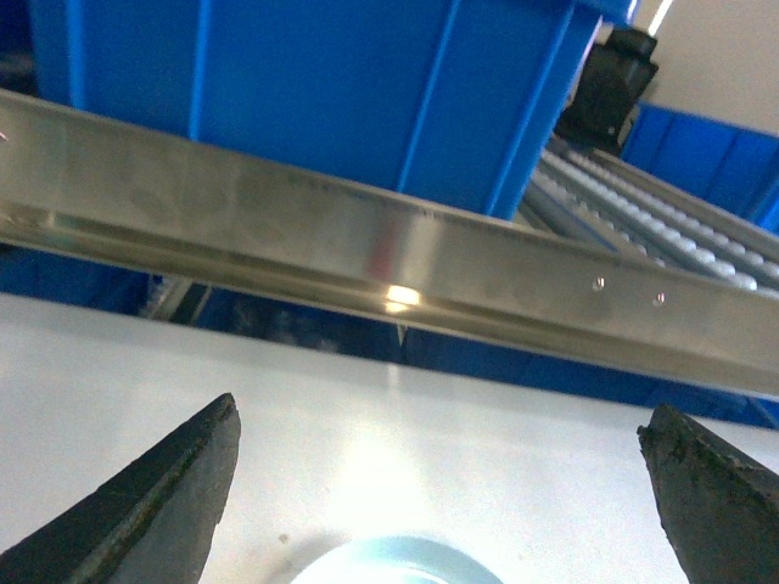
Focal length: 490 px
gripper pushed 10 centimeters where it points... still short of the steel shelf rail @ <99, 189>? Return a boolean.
true
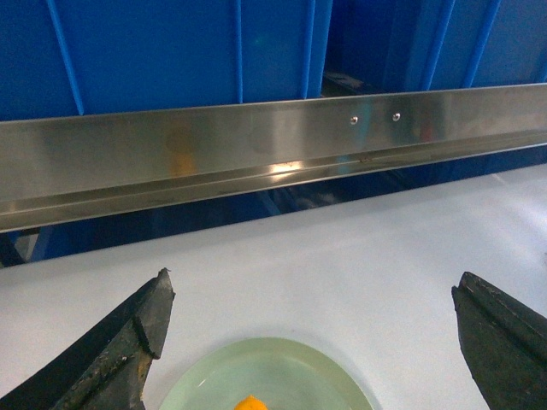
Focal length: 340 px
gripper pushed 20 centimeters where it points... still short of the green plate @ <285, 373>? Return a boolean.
false
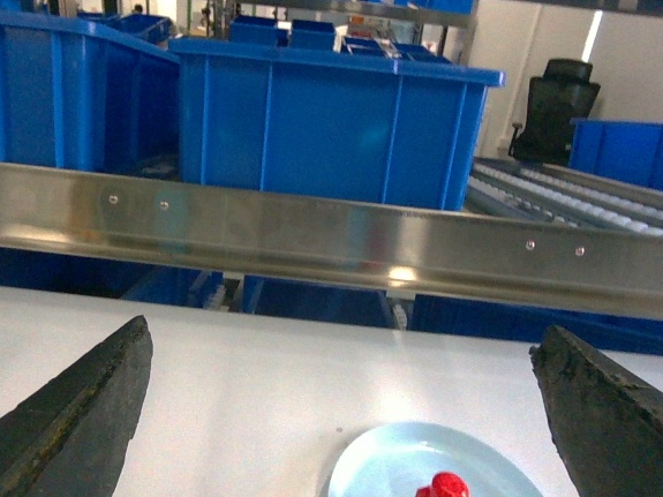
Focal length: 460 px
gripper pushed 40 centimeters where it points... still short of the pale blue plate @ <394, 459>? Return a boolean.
false
